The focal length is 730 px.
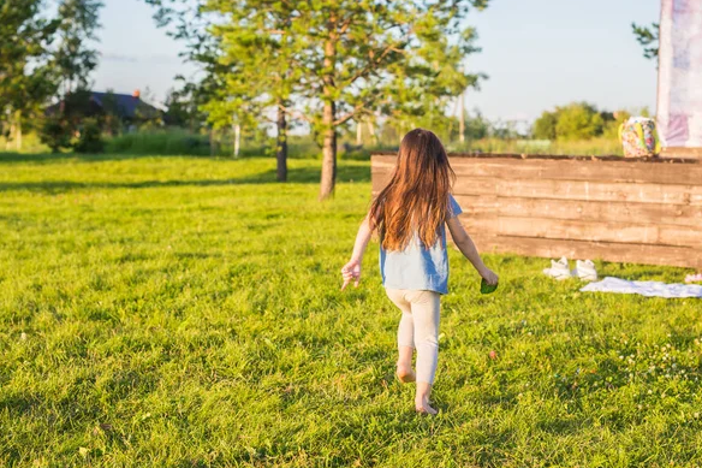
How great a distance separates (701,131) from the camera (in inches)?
422

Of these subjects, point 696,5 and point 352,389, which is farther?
point 696,5

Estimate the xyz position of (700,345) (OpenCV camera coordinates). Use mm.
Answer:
(2672, 855, 5567)

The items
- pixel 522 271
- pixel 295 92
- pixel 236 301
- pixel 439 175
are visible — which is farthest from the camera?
pixel 295 92

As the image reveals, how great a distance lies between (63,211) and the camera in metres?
14.6

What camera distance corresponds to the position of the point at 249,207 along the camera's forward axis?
15.2 m

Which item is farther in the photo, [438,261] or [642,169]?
[642,169]

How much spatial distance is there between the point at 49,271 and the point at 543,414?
6.12 m

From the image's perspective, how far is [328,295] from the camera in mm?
7178

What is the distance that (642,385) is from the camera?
4.71 metres

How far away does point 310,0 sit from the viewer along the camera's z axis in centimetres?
1676

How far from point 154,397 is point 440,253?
1.93 meters

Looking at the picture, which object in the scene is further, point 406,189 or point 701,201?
point 701,201

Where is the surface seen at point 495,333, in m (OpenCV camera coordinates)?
(1.16, 0.80, 5.80)

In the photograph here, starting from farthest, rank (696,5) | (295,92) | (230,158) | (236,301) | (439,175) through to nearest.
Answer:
(230,158) → (295,92) → (696,5) → (236,301) → (439,175)

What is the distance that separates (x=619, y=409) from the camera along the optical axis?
14.3ft

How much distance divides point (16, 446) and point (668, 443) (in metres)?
3.43

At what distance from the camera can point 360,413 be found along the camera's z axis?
4157 mm

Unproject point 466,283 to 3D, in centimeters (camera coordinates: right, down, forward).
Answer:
(124, 53, 779)

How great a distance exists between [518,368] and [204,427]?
2271 millimetres

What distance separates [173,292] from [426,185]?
12.6 ft

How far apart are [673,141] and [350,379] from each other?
8.15 m

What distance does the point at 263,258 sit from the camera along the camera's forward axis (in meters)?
9.09
